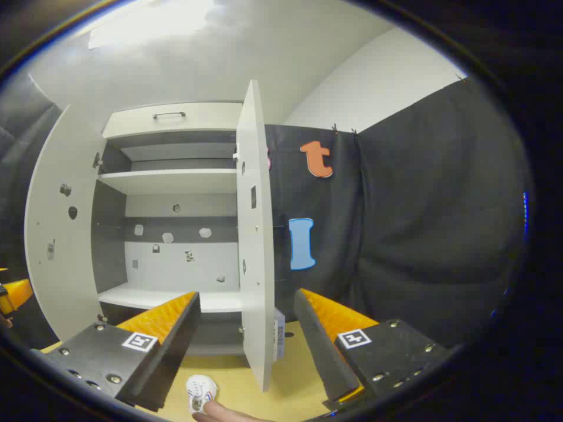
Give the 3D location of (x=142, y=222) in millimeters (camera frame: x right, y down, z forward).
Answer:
(-597, 55, 651)

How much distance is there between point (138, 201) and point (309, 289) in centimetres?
104.7

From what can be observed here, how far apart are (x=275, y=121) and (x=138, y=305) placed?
9.772ft

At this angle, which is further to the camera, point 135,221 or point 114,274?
point 135,221

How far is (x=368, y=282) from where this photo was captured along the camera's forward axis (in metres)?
1.043

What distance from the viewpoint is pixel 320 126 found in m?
1.755

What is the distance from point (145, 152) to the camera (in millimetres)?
592

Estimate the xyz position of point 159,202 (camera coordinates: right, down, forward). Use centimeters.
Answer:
(-53.3, -4.6, 69.7)

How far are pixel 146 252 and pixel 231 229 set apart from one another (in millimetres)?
405

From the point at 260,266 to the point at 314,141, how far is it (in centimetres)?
111.5

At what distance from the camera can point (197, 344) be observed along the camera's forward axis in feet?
1.585

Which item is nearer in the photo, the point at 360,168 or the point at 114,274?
the point at 114,274

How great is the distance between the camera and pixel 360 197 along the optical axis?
1172mm

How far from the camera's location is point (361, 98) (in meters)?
1.209

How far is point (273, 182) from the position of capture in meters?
1.050

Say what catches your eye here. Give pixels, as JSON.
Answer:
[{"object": "shoe", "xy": [201, 391]}]

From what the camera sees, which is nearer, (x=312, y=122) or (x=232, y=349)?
(x=232, y=349)

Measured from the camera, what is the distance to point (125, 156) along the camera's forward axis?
57.1 cm
